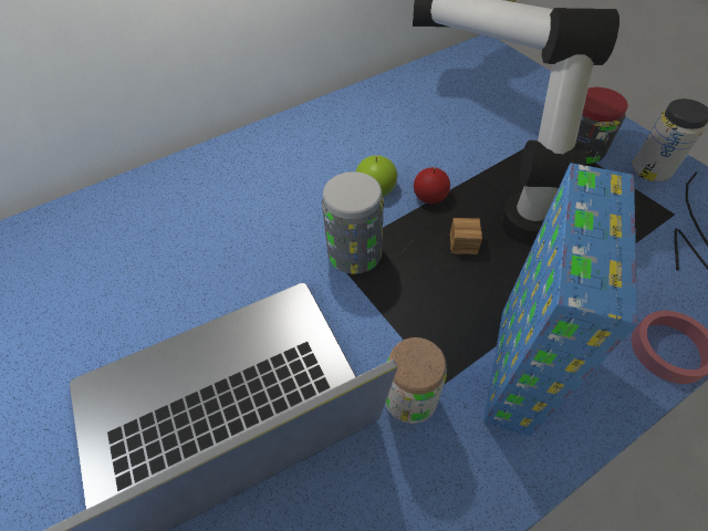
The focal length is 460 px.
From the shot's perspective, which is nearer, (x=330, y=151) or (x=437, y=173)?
(x=437, y=173)

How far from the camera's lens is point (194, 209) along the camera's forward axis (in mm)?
785

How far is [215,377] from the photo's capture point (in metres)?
0.591

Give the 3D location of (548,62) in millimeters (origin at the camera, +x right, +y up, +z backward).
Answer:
(246, 257, -581)

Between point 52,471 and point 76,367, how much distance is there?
13.2 centimetres

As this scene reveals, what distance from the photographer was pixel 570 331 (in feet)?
1.176

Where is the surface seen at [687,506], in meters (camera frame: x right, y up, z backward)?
(0.898, -0.648, -1.235)

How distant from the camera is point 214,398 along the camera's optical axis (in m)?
0.573

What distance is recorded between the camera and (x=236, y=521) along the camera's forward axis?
0.504 meters

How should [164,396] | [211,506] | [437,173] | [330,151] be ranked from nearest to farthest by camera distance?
[211,506] → [164,396] → [437,173] → [330,151]

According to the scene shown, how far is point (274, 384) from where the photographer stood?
0.583 metres

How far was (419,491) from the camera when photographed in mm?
516

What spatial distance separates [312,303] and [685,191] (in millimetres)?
657

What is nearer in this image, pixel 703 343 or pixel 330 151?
pixel 703 343

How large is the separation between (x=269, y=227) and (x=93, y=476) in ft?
1.358

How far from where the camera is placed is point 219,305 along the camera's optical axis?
0.669 m

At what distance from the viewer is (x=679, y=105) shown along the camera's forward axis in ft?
2.343

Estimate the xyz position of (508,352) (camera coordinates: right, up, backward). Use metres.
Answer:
(0.170, -0.096, -0.506)

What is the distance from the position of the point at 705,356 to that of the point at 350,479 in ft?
1.571

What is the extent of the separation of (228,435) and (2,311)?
41.1 cm

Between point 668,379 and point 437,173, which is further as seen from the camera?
point 437,173

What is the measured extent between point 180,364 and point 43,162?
0.457 m

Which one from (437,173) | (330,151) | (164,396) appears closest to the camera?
(164,396)
